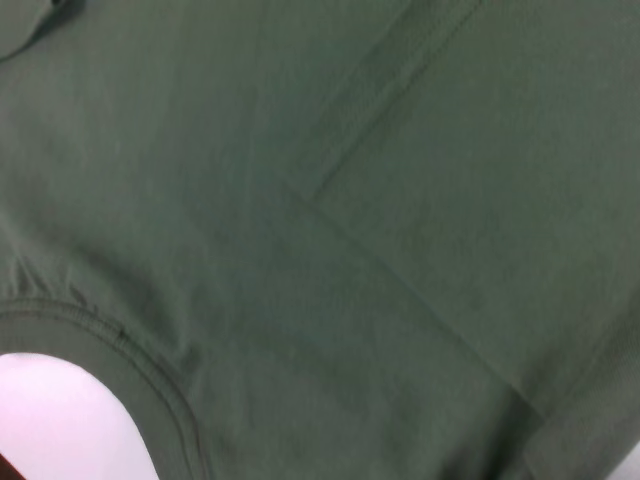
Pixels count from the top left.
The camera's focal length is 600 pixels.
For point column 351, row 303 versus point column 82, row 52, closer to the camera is point column 351, row 303.
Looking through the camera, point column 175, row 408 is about 26.9cm away.
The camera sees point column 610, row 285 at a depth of 18.2cm.
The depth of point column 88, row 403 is 29.6cm.
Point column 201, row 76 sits 26.7cm from the camera.
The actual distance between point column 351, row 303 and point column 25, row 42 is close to 23.9cm.
